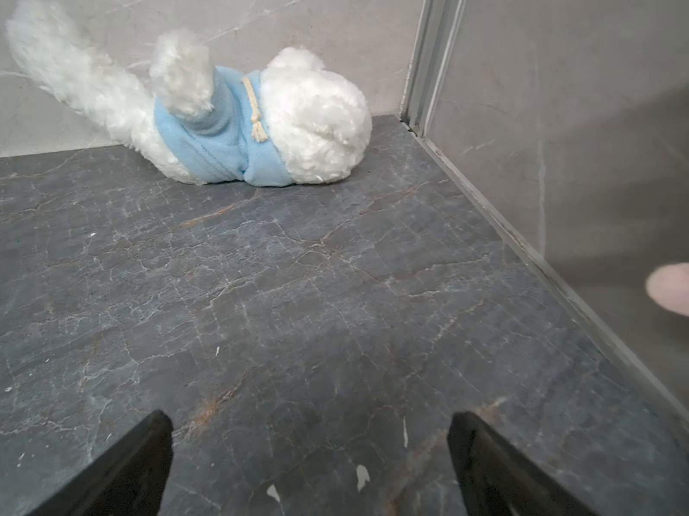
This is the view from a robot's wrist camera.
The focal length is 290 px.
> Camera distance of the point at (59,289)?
approx. 206 mm
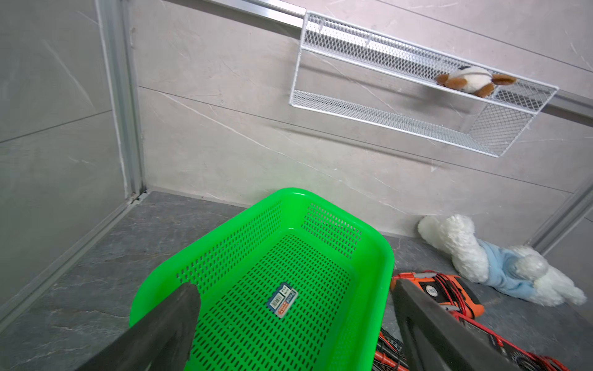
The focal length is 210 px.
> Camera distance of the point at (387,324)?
approx. 375 mm
